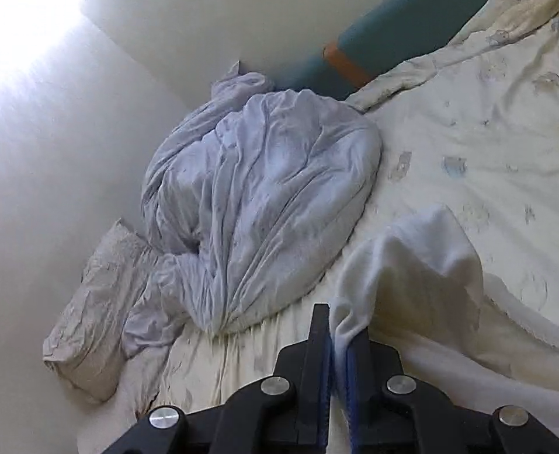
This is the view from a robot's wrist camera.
I wonder if point (423,173) is further away from the camera than point (289,173). True or false?
Answer:
false
which is nearer, point (143,278) or point (481,40)
Answer:
point (481,40)
How far is point (347,28) from where the picture was taken?
Answer:
86.1 cm
Which would the camera see as farther away: point (496,234) or point (500,44)?
Answer:
point (500,44)
Length of the straight line joining point (496,234) and point (481,40)?
Answer:
47.5 cm
